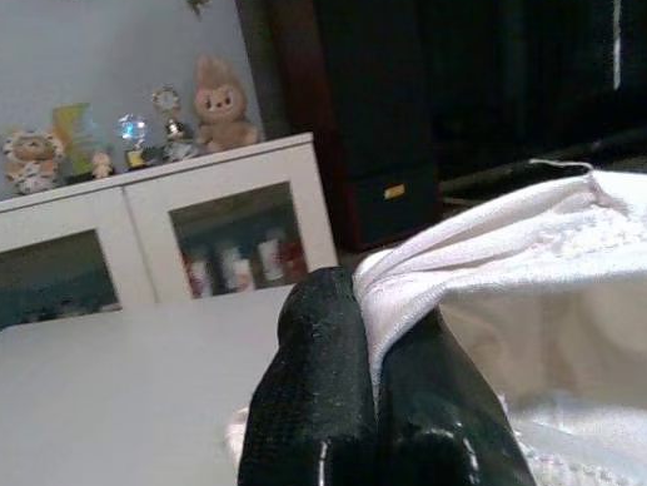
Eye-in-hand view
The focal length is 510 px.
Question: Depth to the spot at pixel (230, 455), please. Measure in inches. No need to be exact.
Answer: 13 in.

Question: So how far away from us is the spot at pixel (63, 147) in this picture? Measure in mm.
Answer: 1079 mm.

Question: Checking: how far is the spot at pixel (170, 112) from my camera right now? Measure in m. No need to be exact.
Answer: 1.17 m.

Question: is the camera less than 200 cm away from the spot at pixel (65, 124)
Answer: Yes.

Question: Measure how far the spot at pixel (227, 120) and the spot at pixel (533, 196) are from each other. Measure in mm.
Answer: 1154 mm.

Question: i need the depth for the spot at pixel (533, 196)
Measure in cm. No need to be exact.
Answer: 8 cm.

